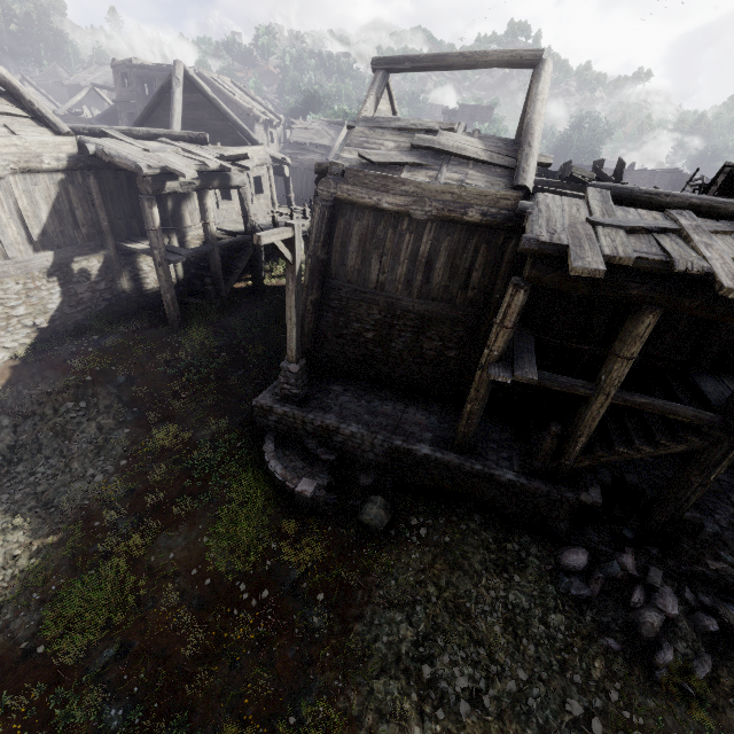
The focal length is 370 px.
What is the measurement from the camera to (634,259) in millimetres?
6164

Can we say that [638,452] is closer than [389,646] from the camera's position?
No

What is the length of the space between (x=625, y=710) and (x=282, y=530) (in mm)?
7341

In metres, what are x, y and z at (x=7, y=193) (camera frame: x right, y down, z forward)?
(-9.49, -4.59, 9.69)

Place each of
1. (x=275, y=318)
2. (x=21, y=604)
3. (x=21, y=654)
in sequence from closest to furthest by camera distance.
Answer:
(x=21, y=654) → (x=21, y=604) → (x=275, y=318)

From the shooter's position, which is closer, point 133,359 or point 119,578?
point 119,578

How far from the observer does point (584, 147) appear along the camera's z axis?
5122 cm

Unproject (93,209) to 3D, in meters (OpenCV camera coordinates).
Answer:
(-8.71, -5.02, 11.68)

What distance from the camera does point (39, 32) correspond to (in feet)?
249

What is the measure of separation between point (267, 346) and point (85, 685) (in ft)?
32.6

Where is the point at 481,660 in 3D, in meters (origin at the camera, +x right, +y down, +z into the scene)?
(2.19, 5.62, 7.04)

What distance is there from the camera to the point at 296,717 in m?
6.29

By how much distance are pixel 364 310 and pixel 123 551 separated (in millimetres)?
8215

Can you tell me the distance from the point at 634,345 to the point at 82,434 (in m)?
13.6

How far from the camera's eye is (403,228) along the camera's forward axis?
30.8 ft

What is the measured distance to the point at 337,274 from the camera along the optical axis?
10.5 metres

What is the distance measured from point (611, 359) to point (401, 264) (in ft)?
17.5

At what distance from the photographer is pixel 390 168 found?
30.2ft

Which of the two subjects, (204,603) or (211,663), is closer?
(211,663)

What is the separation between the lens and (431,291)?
32.5 feet

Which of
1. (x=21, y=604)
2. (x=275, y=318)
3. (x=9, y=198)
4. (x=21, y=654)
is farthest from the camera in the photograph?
(x=275, y=318)

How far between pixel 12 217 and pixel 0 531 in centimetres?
800

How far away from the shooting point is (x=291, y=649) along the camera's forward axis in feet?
23.0
